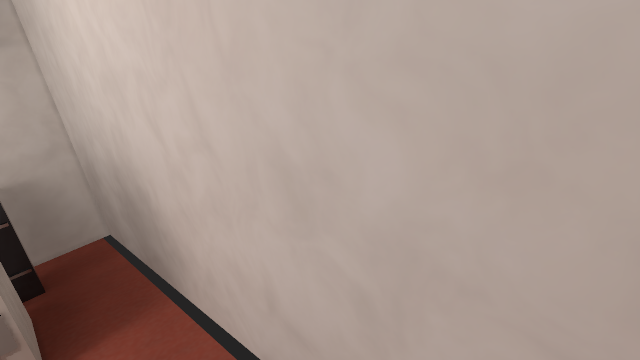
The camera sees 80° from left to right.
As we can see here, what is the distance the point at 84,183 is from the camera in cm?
506.2

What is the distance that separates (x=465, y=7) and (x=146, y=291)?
12.259ft

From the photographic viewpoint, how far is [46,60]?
415.4cm

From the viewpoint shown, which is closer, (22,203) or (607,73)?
(607,73)

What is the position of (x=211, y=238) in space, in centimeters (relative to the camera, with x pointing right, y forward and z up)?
(-66.5, 233.2, -35.9)

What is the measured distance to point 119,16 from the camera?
212.5cm

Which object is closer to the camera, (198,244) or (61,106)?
(198,244)

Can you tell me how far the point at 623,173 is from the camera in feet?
2.177

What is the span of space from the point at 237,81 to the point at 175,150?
0.957m

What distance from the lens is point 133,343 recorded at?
291.1cm

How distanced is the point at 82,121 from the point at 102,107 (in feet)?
3.402

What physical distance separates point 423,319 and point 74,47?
335.2cm

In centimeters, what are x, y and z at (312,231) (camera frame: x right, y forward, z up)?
(-2.9, 146.5, -19.8)

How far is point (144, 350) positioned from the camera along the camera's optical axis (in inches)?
110.49

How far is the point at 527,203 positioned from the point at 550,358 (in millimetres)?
399

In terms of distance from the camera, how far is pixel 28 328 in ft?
10.045

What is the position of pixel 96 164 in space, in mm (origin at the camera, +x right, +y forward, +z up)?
(-2470, 4203, 171)

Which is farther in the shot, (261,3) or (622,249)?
(261,3)

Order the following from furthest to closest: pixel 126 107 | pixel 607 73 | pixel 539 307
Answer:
pixel 126 107 > pixel 539 307 > pixel 607 73

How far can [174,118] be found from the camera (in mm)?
2073

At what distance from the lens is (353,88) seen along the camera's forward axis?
105.0 cm

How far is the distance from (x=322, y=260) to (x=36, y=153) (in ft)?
15.706

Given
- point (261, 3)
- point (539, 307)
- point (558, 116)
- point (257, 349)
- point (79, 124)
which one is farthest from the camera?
point (79, 124)
